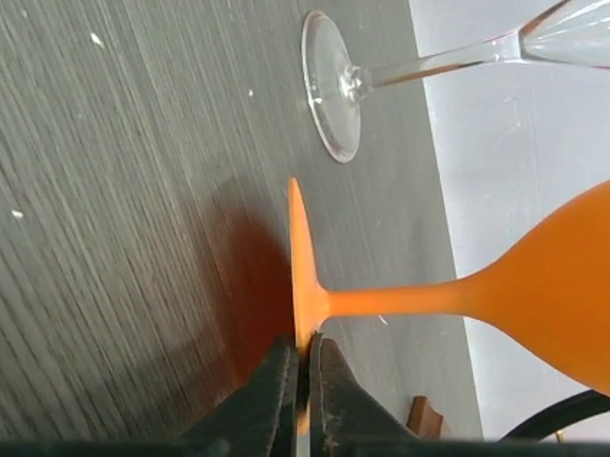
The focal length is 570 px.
Q: Which one is deeper in the image, the spot at pixel x=84, y=154 or the spot at pixel x=561, y=72?
A) the spot at pixel x=84, y=154 B) the spot at pixel x=561, y=72
A: B)
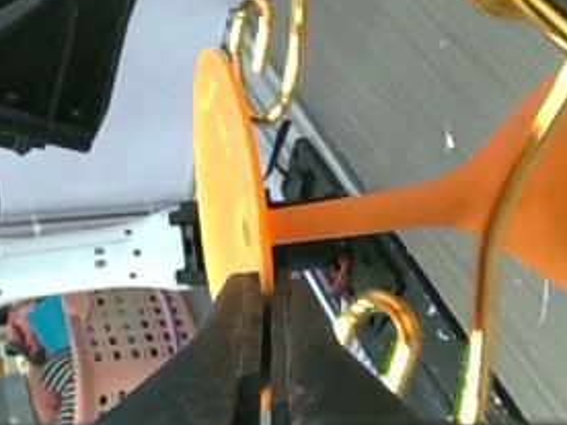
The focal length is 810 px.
Q: Which one is deeper in the image, the spot at pixel x=561, y=419 or the spot at pixel x=52, y=142?
A) the spot at pixel x=561, y=419 B) the spot at pixel x=52, y=142
A: A)
